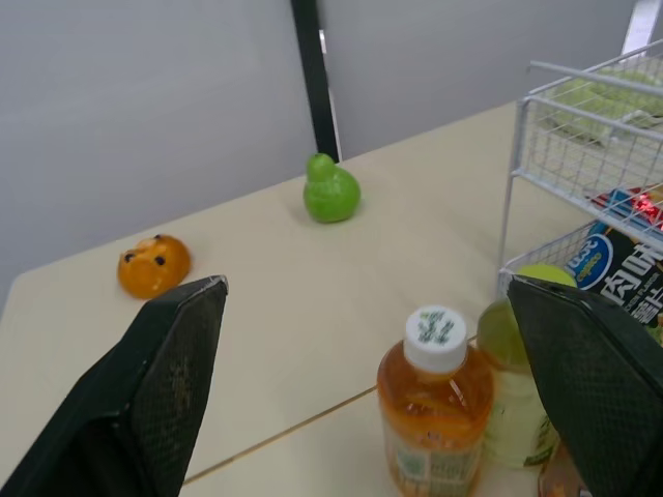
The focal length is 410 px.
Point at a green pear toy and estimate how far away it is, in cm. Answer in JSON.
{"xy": [333, 194], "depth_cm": 51.2}
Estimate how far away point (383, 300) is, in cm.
41.5
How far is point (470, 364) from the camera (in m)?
0.209
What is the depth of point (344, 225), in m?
0.532
